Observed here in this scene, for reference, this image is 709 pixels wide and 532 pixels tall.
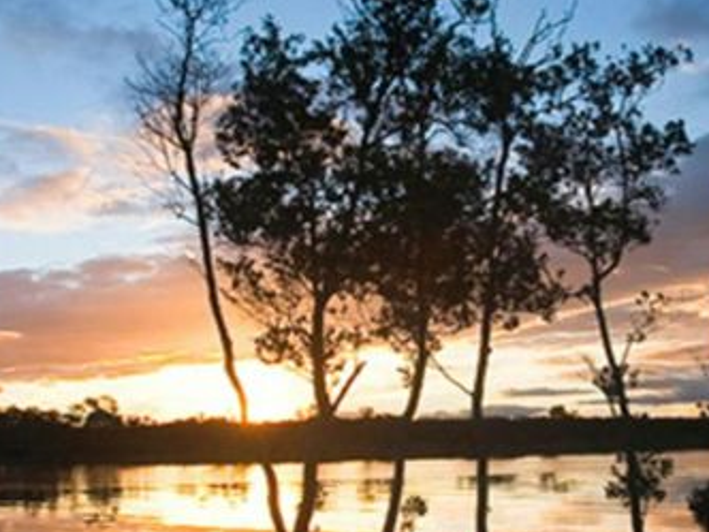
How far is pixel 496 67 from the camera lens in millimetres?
33239

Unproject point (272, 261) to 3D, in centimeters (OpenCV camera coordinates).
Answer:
(-240, -12, 3024)

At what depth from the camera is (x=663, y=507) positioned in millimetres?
59078

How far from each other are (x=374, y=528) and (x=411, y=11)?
27.2 meters

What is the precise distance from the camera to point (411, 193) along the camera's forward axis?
2976cm

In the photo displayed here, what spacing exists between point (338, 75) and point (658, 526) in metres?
28.3

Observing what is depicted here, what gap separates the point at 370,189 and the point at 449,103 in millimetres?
4425

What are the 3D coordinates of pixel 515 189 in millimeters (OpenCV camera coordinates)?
(5498, -2619, 36344)

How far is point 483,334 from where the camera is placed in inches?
1449

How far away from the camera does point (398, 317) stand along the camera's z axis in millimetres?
32518

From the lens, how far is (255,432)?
3392 cm

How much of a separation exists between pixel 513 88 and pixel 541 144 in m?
6.58

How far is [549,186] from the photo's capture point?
39.5 metres

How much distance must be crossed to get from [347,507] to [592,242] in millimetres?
26447

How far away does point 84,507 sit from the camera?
62.7 m

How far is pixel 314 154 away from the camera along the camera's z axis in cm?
2947

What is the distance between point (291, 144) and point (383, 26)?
437cm

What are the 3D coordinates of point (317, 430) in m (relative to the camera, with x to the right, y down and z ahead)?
(-1.09, 4.70, 29.71)
